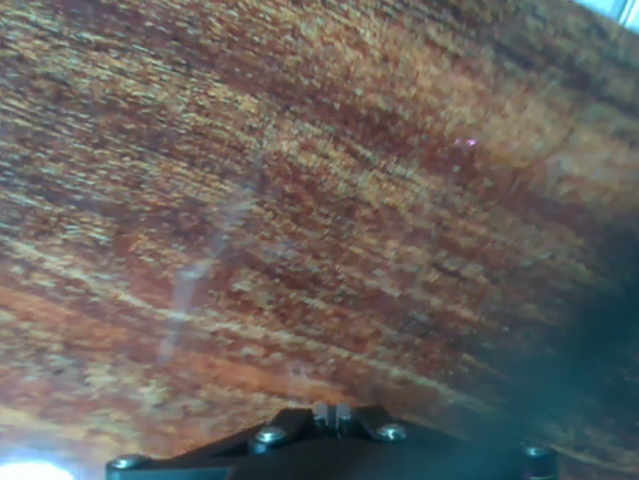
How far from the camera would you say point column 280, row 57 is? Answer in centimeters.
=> 25.2 centimeters
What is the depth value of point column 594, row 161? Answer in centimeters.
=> 27.2 centimeters
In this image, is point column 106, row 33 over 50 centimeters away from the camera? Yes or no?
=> no
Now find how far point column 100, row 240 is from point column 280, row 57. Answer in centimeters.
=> 10.1 centimeters
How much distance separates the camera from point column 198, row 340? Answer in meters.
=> 0.264 meters
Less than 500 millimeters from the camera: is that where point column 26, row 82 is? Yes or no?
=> yes
